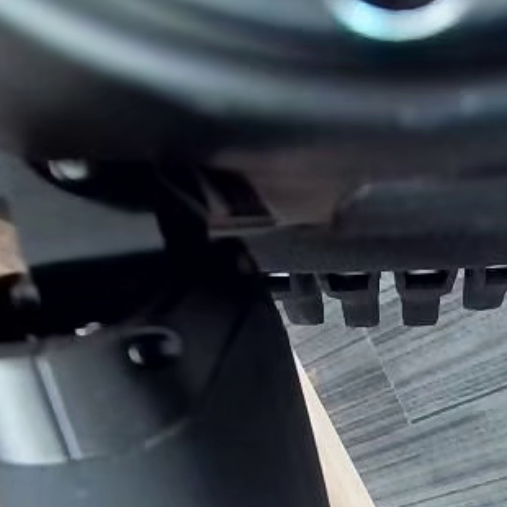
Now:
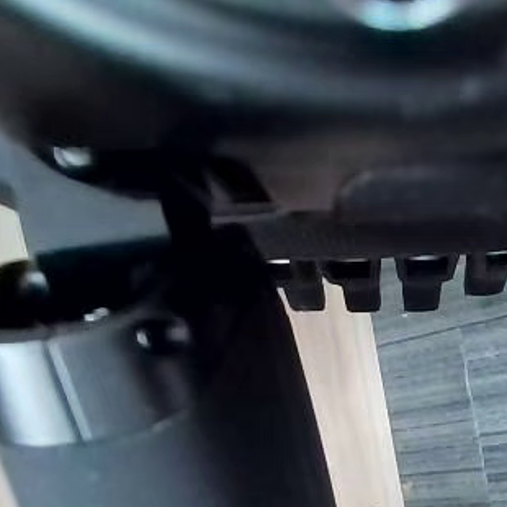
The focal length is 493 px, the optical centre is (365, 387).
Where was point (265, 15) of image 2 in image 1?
on the gripper
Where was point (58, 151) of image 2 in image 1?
on the gripper
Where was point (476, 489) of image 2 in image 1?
[367, 357]
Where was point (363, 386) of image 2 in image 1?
hidden
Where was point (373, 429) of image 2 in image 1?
hidden
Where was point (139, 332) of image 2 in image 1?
on the gripper
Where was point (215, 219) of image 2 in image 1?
on the gripper
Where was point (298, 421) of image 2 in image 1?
on the gripper
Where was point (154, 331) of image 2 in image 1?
on the gripper
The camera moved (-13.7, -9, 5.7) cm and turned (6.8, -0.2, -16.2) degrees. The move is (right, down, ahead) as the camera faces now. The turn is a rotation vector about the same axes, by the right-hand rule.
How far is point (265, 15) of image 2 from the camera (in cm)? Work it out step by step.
Same point in image 1: it moves with the camera, so can't triangulate
Depth by eye ≈ 3.8 cm
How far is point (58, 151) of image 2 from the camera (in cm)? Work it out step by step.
Same point in image 1: it moves with the camera, so can't triangulate
Depth by eye ≈ 4.6 cm
